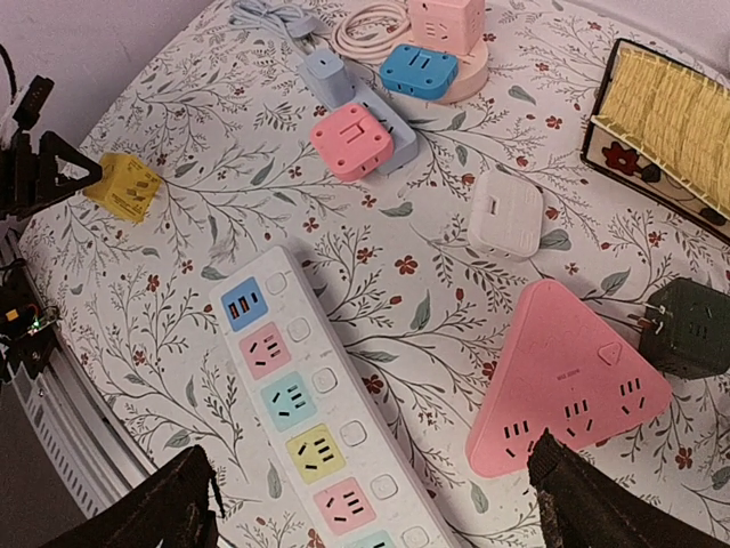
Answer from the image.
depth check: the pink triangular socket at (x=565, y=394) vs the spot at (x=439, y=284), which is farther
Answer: spot at (x=439, y=284)
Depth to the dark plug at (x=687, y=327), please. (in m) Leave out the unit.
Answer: 0.191
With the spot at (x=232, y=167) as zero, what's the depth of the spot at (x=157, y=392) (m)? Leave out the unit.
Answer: -0.068
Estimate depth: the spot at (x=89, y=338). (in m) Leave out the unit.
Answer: 0.355
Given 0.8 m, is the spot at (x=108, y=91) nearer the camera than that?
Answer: yep
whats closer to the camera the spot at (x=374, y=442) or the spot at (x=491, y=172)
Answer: spot at (x=374, y=442)
